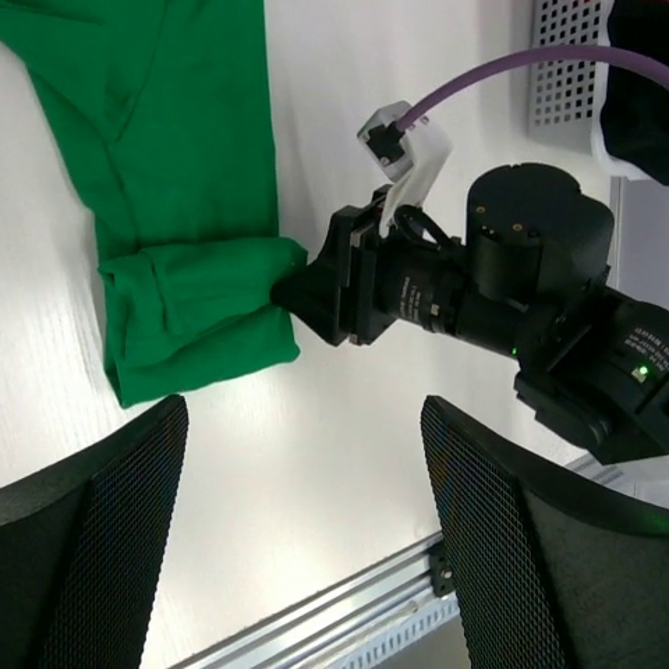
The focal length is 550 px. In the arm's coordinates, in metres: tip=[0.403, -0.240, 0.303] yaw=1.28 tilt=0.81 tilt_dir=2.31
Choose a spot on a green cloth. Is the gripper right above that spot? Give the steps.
Green cloth: pixel (154, 94)
Going straight down, the gripper lands at: (122, 293)
Gap right in the picture ≈ 0.031 m
Gap up in the picture ≈ 0.134 m
Picture right, in the arm's axes = (cos(yaw), sin(yaw)) = (cos(1.28), sin(1.28)) = (0.287, 0.958)
Picture up, in the arm's axes = (-sin(yaw), cos(yaw)) = (-0.958, 0.287)
Move = gap right × picture right + gap up × picture up = 0.031 × (0.287, 0.958) + 0.134 × (-0.958, 0.287) = (-0.119, 0.068) m
Target = tip + move = (0.403, -0.240) + (-0.119, 0.068) = (0.284, -0.172) m
Length of the move = √((-0.119)² + 0.068²) = 0.137 m
Lined up (within 0.02 m)? 0.137 ≥ 0.02, so no
